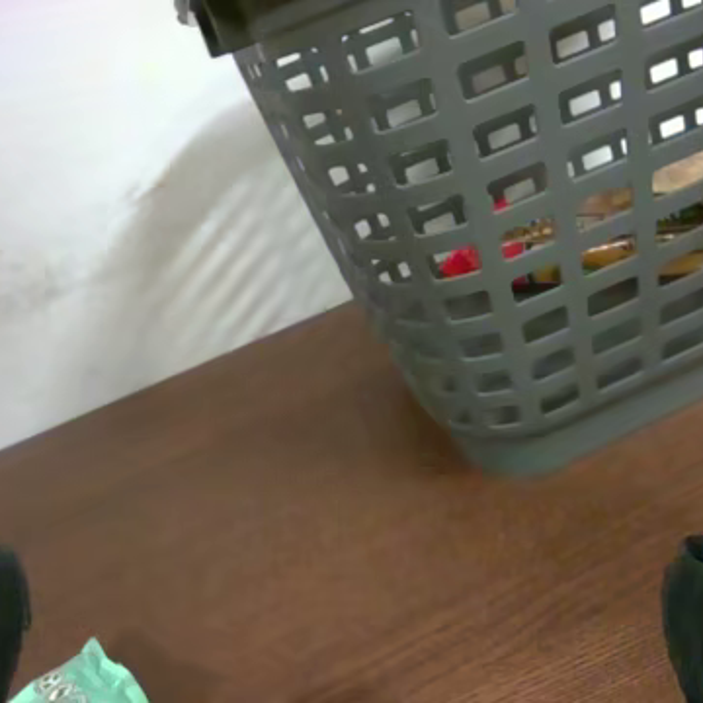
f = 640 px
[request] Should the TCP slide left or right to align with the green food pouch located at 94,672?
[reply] Left
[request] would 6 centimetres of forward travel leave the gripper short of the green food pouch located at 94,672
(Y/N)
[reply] Y
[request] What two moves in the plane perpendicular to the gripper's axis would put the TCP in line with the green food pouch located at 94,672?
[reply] 12.7 centimetres left; 20.0 centimetres down
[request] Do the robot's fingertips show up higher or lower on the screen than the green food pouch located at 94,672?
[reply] Higher
